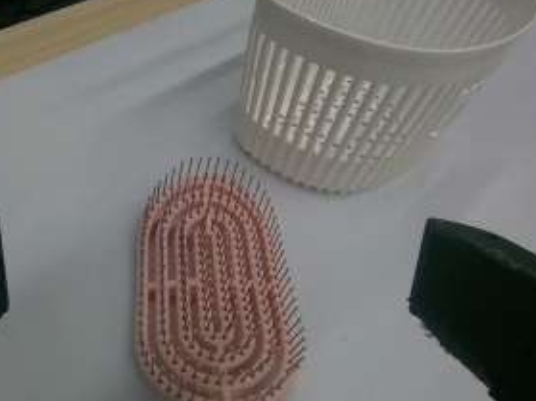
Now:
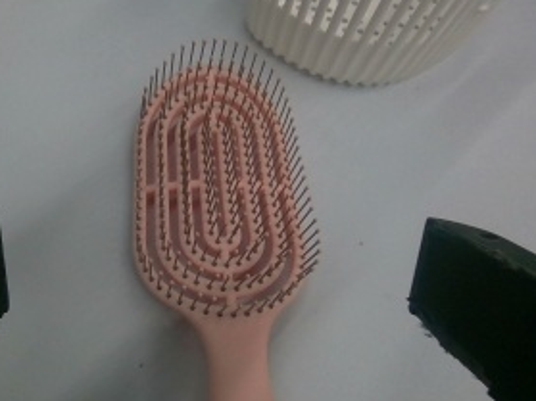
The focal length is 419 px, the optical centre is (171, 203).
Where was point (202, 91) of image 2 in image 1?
[199, 198]
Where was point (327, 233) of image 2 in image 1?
[312, 330]
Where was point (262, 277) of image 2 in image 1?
[254, 372]
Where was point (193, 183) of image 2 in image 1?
[190, 281]
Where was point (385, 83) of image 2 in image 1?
[358, 190]
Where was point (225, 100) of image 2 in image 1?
[219, 207]
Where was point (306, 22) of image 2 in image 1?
[288, 136]
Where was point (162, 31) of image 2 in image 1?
[163, 142]
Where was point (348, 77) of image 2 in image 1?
[326, 185]
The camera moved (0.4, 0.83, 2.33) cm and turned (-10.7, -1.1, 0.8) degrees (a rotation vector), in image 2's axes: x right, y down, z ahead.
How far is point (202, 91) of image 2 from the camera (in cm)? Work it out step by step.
Same point in image 1: (199, 198)
Lens distortion: small
With the camera's turn undone = (199, 198) rotated by (10.7, 1.1, -0.8) degrees = (207, 118)
Shift in y = 118 - 91 = 27 px
Pixels from centre = 118 - 203 = -85 px
Depth = (focal length · move down - pixels from centre · move ahead) / shift = (419 · 0.83 - (-85) · 2.33) / 27 = (347.77 - (-198.05)) / 27 = 545.82 / 27 = 20.2 cm
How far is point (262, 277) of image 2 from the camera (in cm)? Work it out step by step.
Same point in image 1: (254, 372)
Lens distortion: small
With the camera's turn undone = (254, 372) rotated by (10.7, 1.1, -0.8) degrees = (259, 286)
Shift in y = 286 - 277 = 9 px, too small to triangulate
Depth by eye ≈ 15.8 cm
